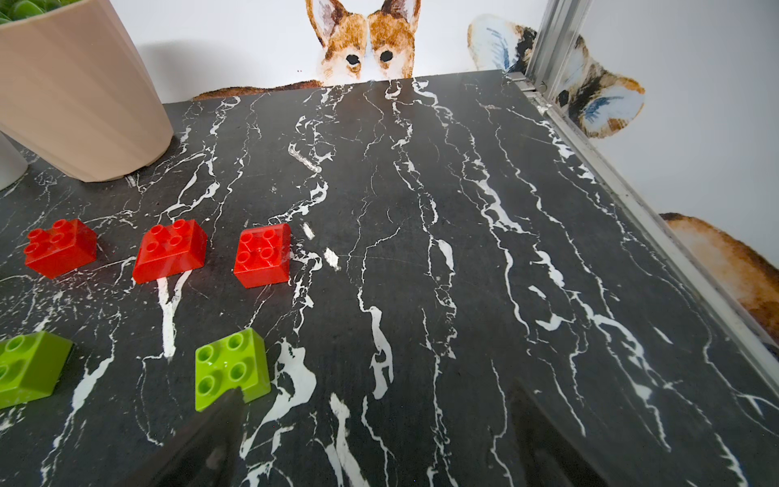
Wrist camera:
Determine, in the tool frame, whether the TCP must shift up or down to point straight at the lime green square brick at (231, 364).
Down.
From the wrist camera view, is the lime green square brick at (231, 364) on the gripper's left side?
Yes.
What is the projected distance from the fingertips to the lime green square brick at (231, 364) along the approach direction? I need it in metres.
Around 0.041 metres.
